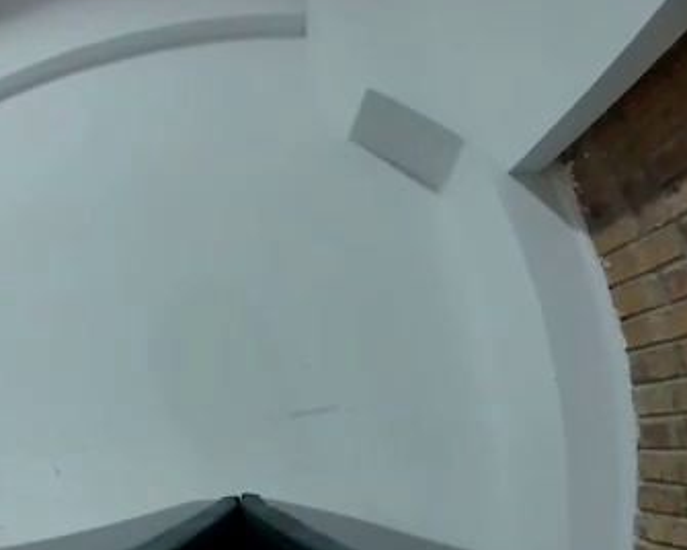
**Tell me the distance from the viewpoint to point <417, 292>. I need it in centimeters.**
I'd say 61.9 centimeters.

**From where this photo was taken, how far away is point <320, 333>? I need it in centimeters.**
Looks like 53.2 centimeters.

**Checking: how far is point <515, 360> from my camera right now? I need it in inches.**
It's 21.3 inches away.

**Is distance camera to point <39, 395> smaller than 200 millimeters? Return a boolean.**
false

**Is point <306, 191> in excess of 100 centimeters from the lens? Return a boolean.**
false

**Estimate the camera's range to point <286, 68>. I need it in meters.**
It's about 0.798 meters away.

